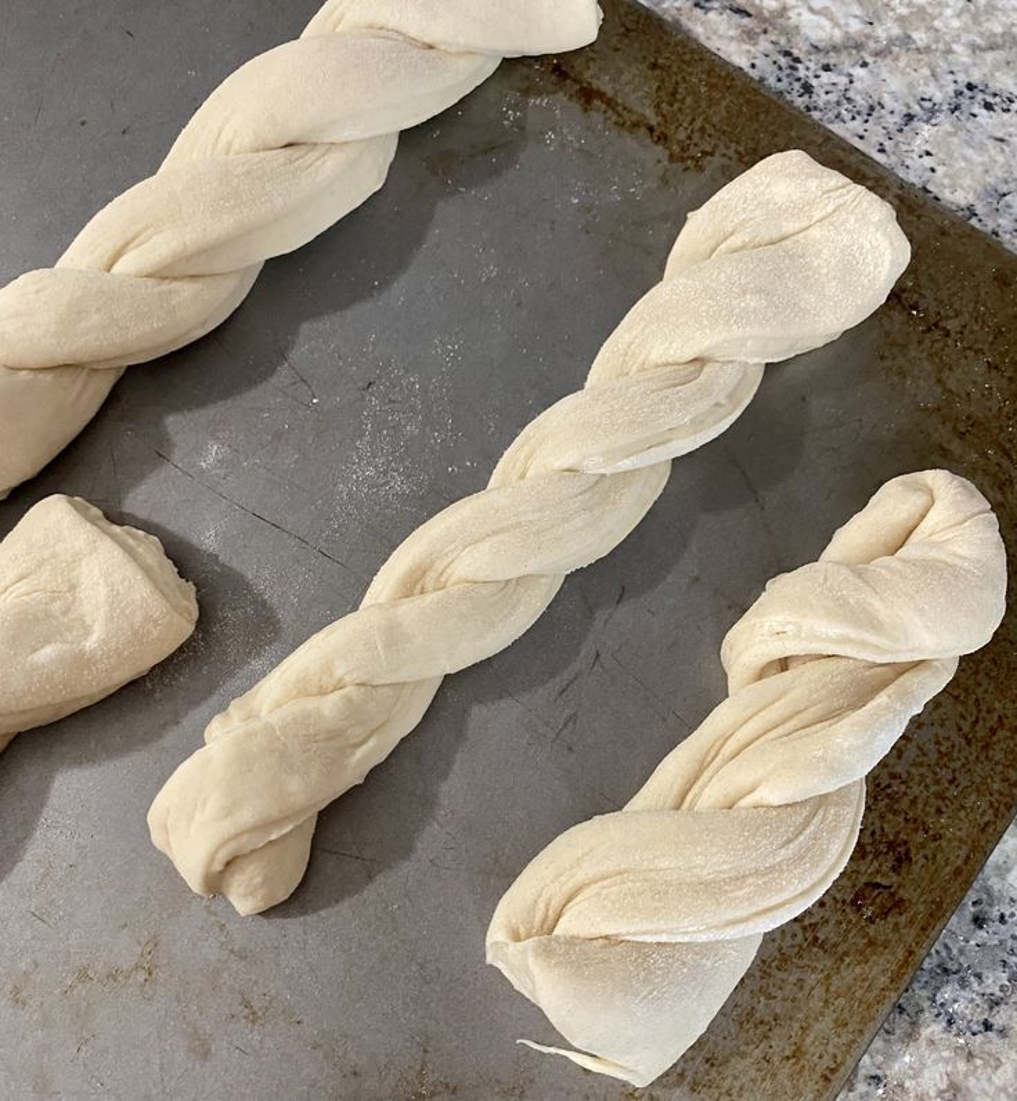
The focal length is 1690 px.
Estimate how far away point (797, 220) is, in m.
0.35
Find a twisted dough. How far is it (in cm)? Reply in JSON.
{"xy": [530, 517], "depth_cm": 34.0}
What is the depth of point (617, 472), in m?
0.34
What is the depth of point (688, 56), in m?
0.37
